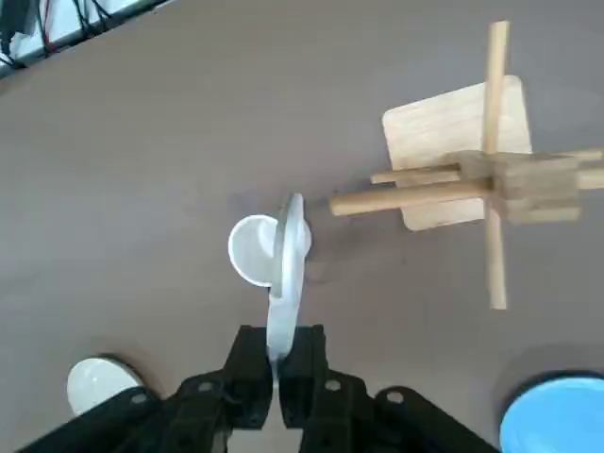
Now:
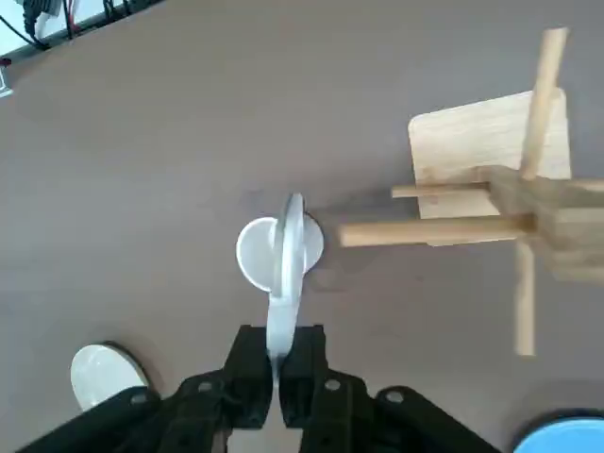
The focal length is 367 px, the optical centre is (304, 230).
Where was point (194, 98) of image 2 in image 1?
[176, 108]
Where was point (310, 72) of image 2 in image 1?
[286, 76]
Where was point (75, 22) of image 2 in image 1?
[52, 40]
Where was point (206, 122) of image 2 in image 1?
[189, 130]
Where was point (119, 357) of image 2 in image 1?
[118, 369]
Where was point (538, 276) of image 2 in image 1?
[512, 250]
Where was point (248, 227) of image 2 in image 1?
[238, 227]
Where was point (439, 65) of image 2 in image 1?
[406, 62]
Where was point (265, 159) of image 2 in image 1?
[249, 162]
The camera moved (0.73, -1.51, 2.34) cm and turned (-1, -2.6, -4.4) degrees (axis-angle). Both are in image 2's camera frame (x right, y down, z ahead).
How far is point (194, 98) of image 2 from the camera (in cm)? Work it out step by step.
In image 1: (176, 108)
Lens distortion: small
Corrected for the turn = (176, 108) rotated by (1, 2.6, 4.4) degrees = (203, 94)
Disparity in x = 203 − 194 = 9 px, too small to triangulate
Depth ≈ 54.2 cm
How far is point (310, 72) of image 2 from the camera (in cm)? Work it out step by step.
In image 1: (286, 76)
Lens distortion: small
Corrected for the turn = (286, 76) rotated by (1, 2.6, 4.4) degrees = (315, 68)
Disparity in x = 315 − 310 = 5 px, too small to triangulate
Depth ≈ 47.4 cm
